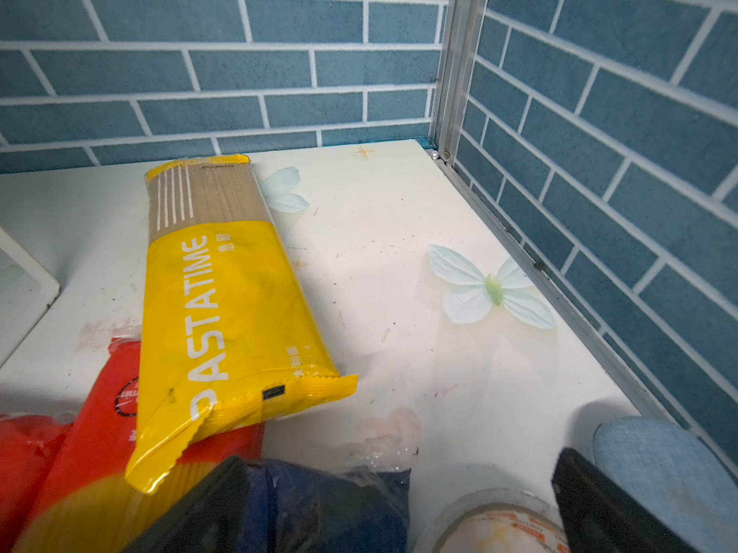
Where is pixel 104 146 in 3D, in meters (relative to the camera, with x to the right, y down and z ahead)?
(-0.288, -0.133, 0.366)

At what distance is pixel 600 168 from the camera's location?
25.4 cm

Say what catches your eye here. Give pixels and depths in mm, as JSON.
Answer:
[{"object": "tape roll", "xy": [496, 526], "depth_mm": 137}]

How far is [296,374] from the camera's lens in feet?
0.488

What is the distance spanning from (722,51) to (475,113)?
10.23 inches

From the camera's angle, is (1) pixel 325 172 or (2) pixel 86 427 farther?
(1) pixel 325 172

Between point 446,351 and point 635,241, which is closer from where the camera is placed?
point 446,351

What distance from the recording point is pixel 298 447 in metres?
0.169

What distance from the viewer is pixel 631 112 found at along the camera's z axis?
0.225 metres

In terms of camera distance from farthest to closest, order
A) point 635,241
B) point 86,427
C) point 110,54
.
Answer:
point 110,54
point 635,241
point 86,427

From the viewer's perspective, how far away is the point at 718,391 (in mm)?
191

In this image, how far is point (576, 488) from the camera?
3.01 inches

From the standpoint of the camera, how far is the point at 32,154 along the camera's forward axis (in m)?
0.354

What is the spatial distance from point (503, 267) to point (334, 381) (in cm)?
19.1

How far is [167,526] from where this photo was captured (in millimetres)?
69

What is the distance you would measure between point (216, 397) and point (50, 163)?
39.2 cm

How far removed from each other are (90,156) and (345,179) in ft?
0.920

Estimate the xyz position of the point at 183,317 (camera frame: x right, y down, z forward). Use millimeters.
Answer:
(-95, 20, 167)
